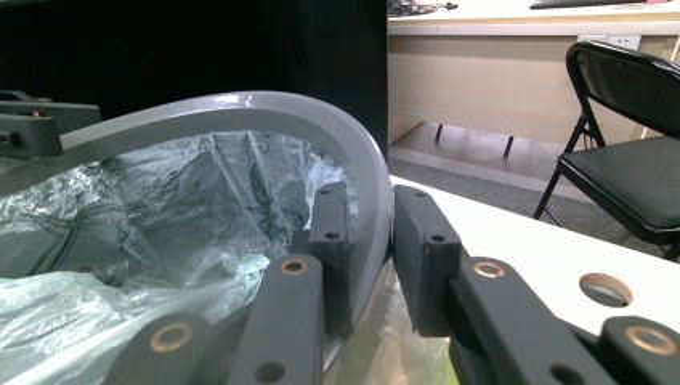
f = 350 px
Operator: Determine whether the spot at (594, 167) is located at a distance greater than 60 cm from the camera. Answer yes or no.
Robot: yes
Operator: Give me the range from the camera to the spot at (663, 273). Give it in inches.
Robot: Maybe 15.8 in.
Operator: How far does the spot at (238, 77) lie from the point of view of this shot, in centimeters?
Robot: Around 153.3 cm.
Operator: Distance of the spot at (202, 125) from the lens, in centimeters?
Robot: Estimated at 23.3 cm.
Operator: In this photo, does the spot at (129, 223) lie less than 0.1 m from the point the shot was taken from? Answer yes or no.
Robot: no
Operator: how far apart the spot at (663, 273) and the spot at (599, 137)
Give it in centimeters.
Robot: About 85.3 cm, straight-line.
